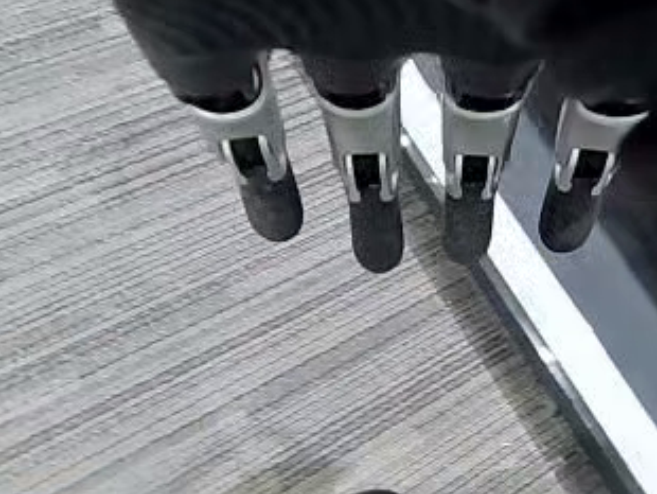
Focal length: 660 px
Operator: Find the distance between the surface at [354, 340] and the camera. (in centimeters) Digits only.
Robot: 56.2
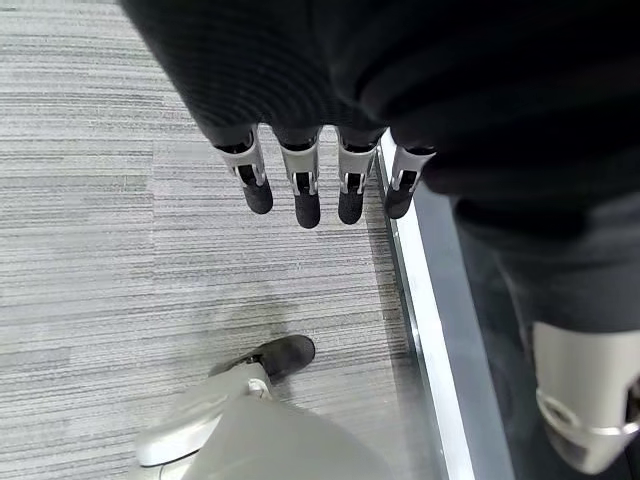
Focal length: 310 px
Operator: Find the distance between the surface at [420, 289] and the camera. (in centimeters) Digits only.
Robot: 43.9
